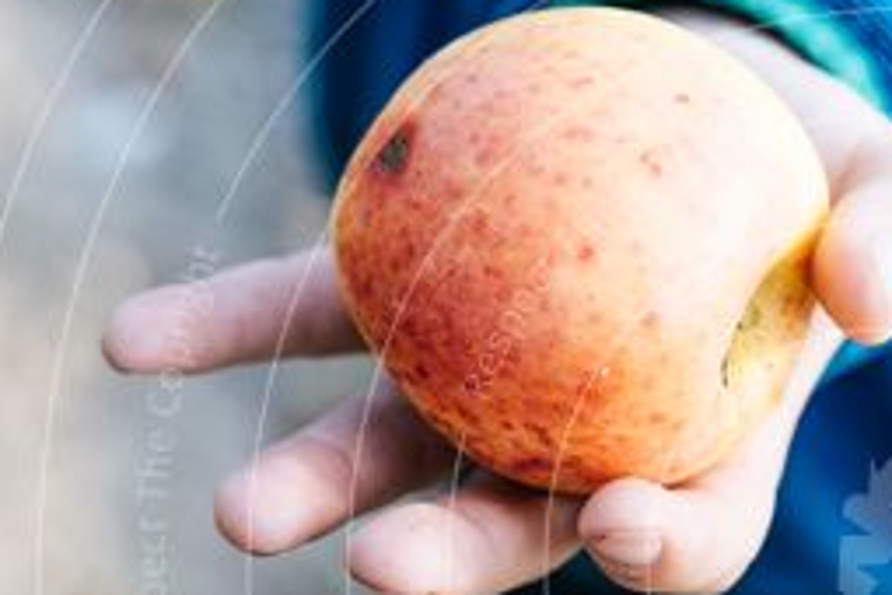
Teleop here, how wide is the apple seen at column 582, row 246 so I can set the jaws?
2.9 inches.
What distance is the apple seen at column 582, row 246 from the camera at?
23.8 inches.
